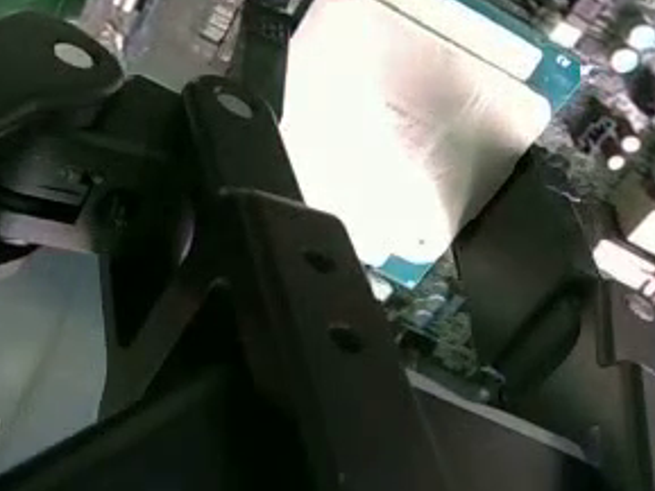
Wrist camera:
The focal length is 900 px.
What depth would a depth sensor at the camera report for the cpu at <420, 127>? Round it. around 6 inches
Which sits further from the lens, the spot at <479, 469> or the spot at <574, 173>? the spot at <574, 173>
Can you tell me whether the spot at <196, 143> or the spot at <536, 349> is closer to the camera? the spot at <196, 143>
